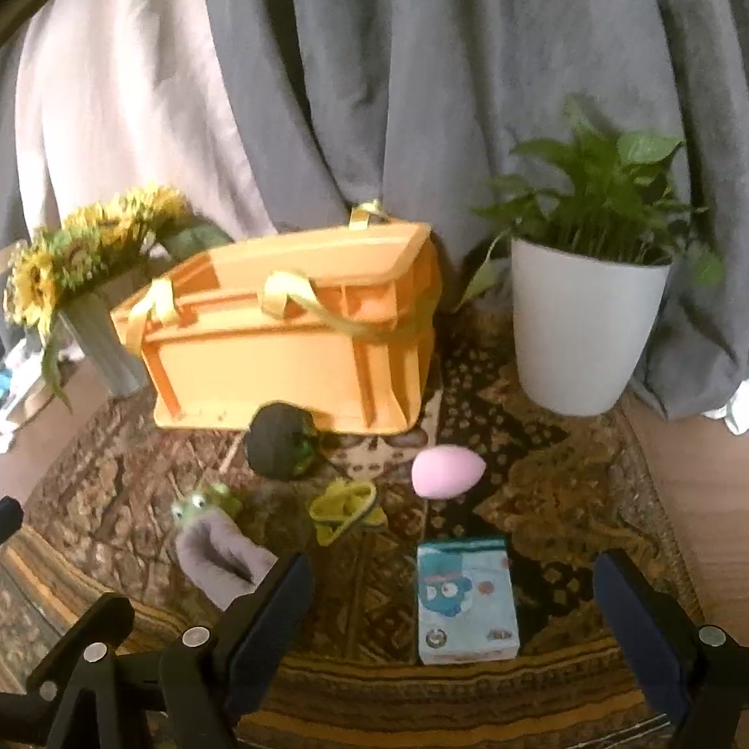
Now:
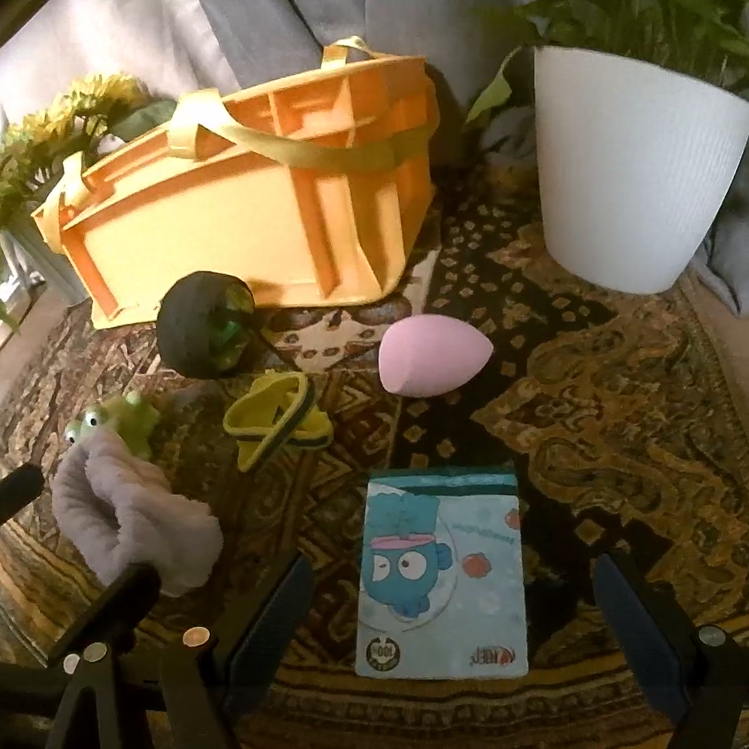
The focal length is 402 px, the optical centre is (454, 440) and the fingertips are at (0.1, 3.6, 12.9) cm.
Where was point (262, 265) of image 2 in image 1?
[320, 400]
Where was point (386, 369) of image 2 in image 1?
[417, 482]
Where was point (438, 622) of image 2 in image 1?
[467, 618]
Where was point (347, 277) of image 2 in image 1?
[382, 414]
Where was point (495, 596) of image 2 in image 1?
[499, 604]
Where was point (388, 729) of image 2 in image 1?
[435, 699]
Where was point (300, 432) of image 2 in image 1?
[366, 520]
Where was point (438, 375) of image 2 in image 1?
[452, 485]
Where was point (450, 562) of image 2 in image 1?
[471, 587]
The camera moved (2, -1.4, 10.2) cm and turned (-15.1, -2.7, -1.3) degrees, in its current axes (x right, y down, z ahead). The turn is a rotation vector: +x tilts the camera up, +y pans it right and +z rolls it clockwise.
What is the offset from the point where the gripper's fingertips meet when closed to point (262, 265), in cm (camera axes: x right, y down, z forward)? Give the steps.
In image 1: (320, 400)
Lens distortion: too large to triangulate
Depth by eye ≈ 21.1 cm
Right of the camera ≈ -11.9 cm
Down from the camera ≈ -10.9 cm
From the fingertips = (right, down, depth) − fingertips = (-11.9, -10.9, 21.1) − (0.1, 3.6, 12.9) = (-12.0, -14.5, 8.2) cm
Between the fingers? no
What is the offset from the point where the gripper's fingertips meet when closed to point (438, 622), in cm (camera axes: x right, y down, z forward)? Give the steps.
In image 1: (467, 618)
Lens distortion: small
Corrected for the turn = (467, 618) rotated by (15.1, 2.7, 1.3) degrees = (482, 503)
Disparity in y = 503 − 622 = -119 px
Pixels from centre = 503 − 440 = 63 px
Depth = (focal length × move down − pixels from centre × move ahead) ÷ disparity = (402 × (-1.4) − 63 × 10.2) ÷ (-119) = (-562.8 − 642.6) ÷ (-119) = -1205.4 ÷ (-119) = 10.1 cm
Right of the camera ≈ -0.4 cm
Down from the camera ≈ 5.0 cm
From the fingertips = (right, down, depth) − fingertips = (-0.4, 5.0, 10.1) − (0.1, 3.6, 12.9) = (-0.5, 1.4, -2.8) cm
Between the fingers? maybe
